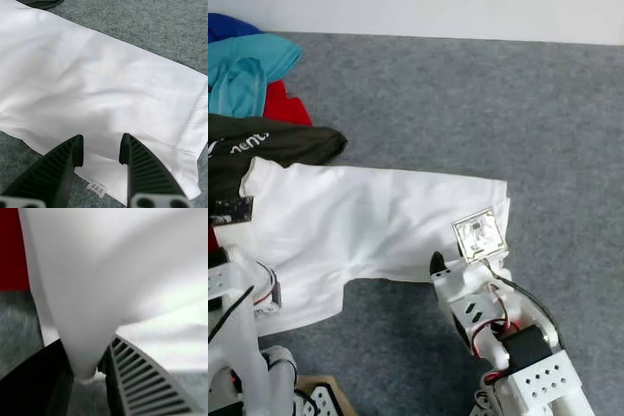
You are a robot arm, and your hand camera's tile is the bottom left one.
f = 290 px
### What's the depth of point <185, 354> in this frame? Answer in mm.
158 mm

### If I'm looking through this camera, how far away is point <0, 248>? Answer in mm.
105 mm

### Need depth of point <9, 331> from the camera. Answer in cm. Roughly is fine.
13 cm

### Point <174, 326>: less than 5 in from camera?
no

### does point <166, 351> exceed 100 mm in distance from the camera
yes

